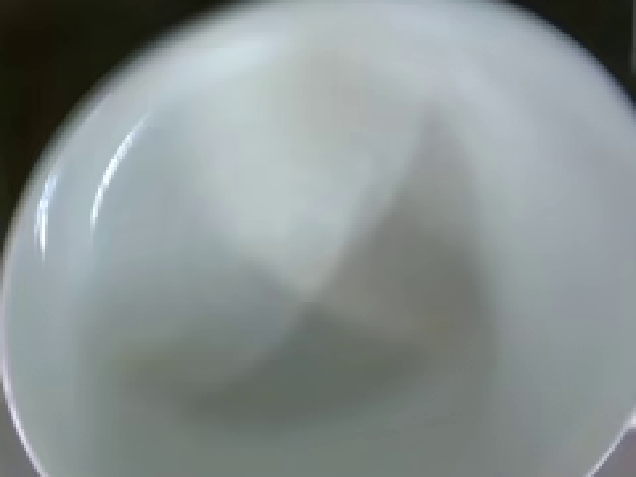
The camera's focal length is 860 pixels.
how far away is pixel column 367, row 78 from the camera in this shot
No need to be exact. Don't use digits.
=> nineteen centimetres
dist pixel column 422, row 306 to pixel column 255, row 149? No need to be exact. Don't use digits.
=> five centimetres
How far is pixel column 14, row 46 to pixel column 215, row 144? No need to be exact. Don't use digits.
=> five centimetres
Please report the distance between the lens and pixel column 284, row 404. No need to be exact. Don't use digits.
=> twenty-one centimetres
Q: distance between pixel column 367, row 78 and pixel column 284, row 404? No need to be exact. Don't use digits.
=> eight centimetres
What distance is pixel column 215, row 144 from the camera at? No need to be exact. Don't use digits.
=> nineteen centimetres
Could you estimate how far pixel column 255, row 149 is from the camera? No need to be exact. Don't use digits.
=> twenty centimetres
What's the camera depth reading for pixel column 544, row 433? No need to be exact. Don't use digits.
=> nineteen centimetres
